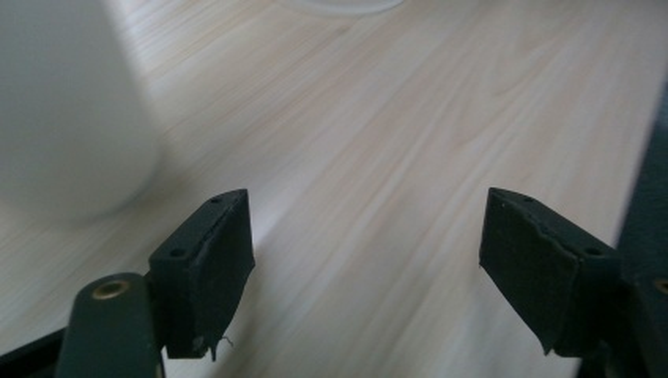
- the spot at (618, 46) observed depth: 0.19 m
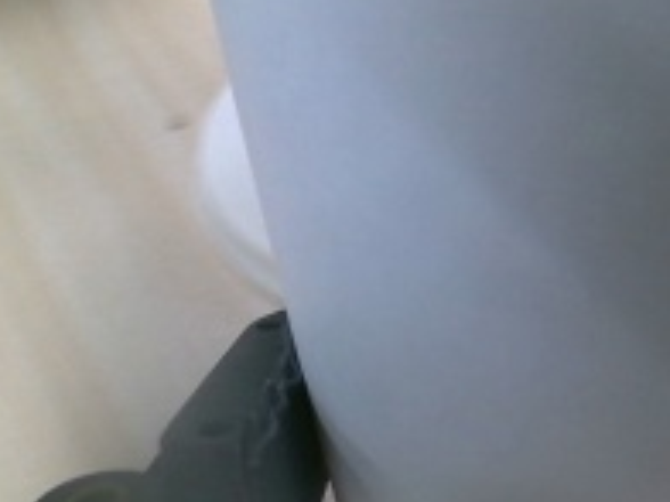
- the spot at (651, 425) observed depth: 0.06 m
